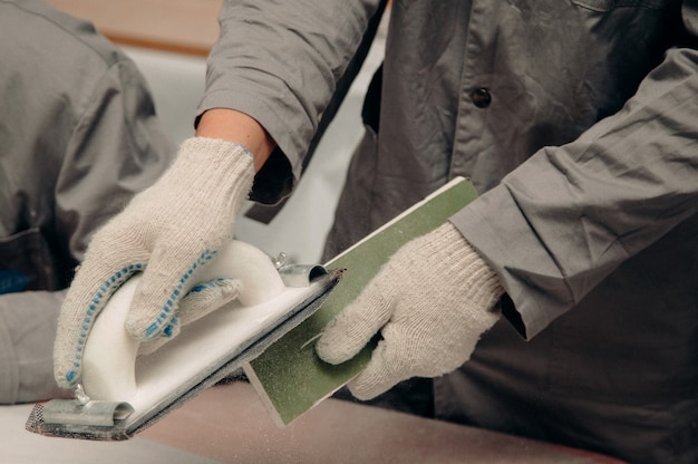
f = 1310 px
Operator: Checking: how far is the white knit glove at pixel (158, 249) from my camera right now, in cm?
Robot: Roughly 81.5 cm from the viewpoint.
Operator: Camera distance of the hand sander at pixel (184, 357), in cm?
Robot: The camera is 82.9 cm from the hand sander at pixel (184, 357).
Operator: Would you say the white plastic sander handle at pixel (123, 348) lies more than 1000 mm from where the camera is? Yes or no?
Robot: no
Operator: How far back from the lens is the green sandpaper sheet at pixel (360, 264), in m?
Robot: The camera is 0.903 m from the green sandpaper sheet at pixel (360, 264).
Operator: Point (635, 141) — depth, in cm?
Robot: Close to 86.1 cm.
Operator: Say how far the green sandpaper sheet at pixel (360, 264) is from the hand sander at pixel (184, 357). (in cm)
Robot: Around 14.6 cm.
